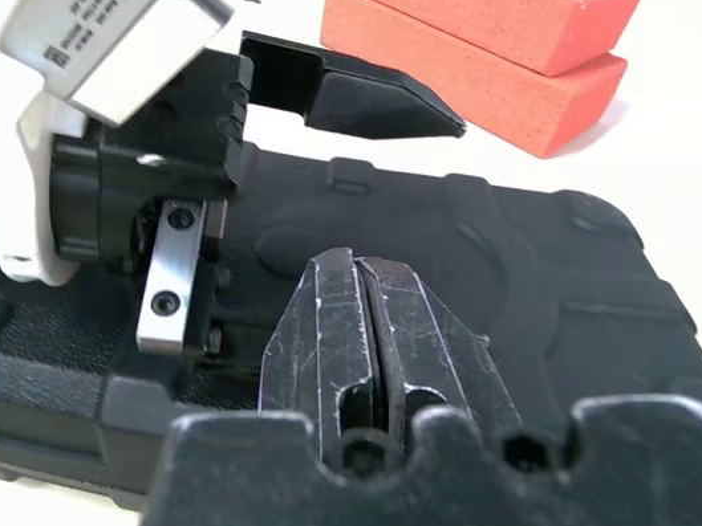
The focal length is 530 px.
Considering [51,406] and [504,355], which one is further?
[504,355]

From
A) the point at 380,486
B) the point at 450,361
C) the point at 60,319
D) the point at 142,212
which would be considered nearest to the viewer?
the point at 380,486

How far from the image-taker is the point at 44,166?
9.7cm

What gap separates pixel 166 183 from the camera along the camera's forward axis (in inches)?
4.23

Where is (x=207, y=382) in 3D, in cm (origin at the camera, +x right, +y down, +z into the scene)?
(-3.7, 3.1, 13.3)

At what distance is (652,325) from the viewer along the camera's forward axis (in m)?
0.18

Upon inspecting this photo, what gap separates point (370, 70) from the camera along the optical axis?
16.4 centimetres

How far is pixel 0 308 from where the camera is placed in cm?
13.2

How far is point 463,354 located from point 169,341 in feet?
0.21

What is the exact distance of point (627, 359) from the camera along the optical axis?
164mm

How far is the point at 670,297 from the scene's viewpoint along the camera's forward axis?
0.19m

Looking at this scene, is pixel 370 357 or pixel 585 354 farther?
pixel 585 354

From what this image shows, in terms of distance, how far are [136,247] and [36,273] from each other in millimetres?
22

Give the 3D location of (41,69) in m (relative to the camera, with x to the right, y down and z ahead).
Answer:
(-0.049, -0.031, 0.079)

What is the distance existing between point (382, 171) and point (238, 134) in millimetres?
102

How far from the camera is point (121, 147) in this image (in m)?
0.10

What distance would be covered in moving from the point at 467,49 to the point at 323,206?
8.14 inches

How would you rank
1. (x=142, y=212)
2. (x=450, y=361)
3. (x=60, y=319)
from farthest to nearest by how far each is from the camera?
(x=60, y=319)
(x=142, y=212)
(x=450, y=361)

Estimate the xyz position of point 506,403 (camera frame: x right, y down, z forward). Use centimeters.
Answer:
(1.9, 1.7, 6.5)

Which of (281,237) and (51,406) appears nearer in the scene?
(51,406)

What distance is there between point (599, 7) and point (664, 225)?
5.60 inches

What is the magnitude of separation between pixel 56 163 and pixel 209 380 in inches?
2.52

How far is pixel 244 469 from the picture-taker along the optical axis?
0.151ft
